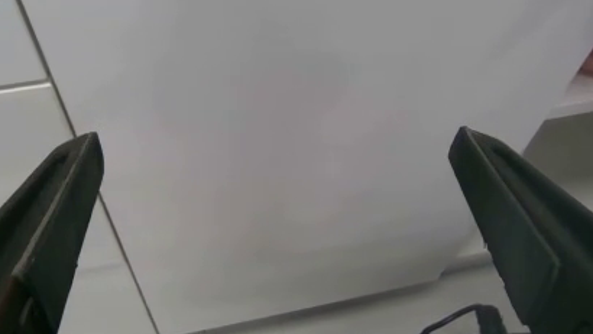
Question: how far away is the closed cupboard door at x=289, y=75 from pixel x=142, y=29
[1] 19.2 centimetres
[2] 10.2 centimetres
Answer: [2]

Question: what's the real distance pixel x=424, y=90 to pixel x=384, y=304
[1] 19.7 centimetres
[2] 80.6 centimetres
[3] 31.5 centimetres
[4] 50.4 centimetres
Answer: [4]

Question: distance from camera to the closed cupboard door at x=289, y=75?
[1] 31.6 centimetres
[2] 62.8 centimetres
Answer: [1]

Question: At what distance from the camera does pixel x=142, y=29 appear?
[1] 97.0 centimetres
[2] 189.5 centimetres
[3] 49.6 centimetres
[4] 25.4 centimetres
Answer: [4]

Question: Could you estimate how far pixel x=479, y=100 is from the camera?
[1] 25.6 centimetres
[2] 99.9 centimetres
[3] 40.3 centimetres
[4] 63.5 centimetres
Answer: [3]

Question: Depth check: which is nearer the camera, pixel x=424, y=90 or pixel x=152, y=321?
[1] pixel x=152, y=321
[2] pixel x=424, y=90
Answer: [2]

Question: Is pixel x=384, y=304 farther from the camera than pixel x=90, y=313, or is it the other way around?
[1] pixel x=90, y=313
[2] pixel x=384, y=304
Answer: [2]

